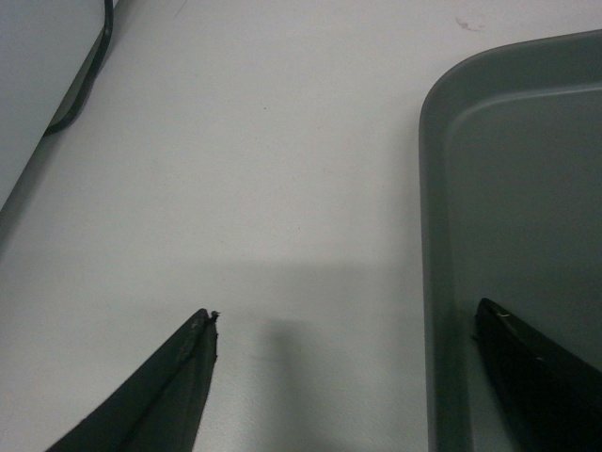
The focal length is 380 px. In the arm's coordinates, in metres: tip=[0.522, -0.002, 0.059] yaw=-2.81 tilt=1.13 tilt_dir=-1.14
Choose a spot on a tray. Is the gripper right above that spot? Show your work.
Tray: at (527, 188)
Going straight down, the gripper lands at: (349, 336)
Error right in the picture ≈ 0.061 m
Error up in the picture ≈ 0.039 m
Picture right, in the arm's axes = (cos(yaw), sin(yaw)) = (cos(-2.81), sin(-2.81)) = (-0.946, -0.326)
Picture up, in the arm's axes = (-sin(yaw), cos(yaw)) = (0.326, -0.946)
Move = error right · picture right + error up · picture up = 0.061 · (-0.946, -0.326) + 0.039 · (0.326, -0.946) = (-0.045, -0.057) m
Goal = tip + move = (0.522, -0.002) + (-0.045, -0.057) = (0.477, -0.059) m
Length of the move = √((-0.045)² + (-0.057)²) = 0.073 m
Lined up (within 0.02 m)? 0.073 ≥ 0.02, so no
